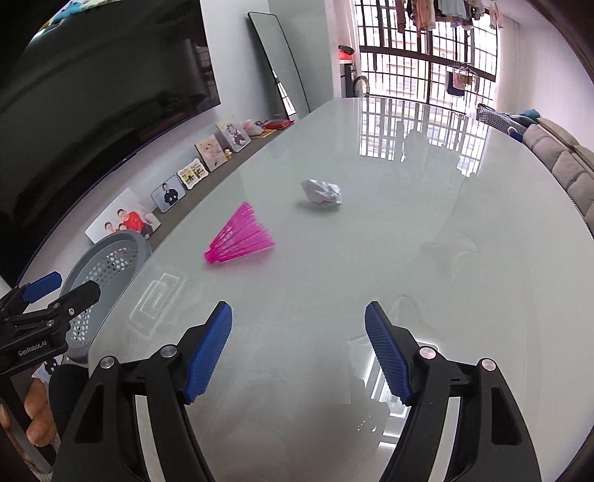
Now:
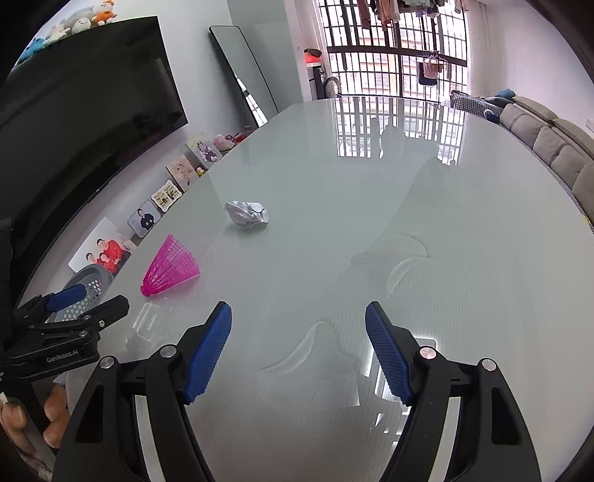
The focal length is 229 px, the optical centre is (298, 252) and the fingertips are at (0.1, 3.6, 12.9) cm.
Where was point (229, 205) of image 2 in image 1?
[309, 182]
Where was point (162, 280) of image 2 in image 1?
[237, 246]
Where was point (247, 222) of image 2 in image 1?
[323, 201]
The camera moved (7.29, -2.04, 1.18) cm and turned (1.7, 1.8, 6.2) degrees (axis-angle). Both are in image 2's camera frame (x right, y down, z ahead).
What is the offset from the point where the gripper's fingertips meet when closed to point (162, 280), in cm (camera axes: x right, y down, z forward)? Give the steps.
In image 1: (237, 246)
Lens distortion: too large to triangulate
Depth by eye ≈ 20.2 cm
Right of the camera ≈ -13.8 cm
Down from the camera ≈ 2.8 cm
From the fingertips = (right, down, depth) - fingertips = (-13.8, 2.8, 20.2) - (0.1, 3.6, 12.9) = (-13.9, -0.8, 7.3) cm
Between the fingers? no
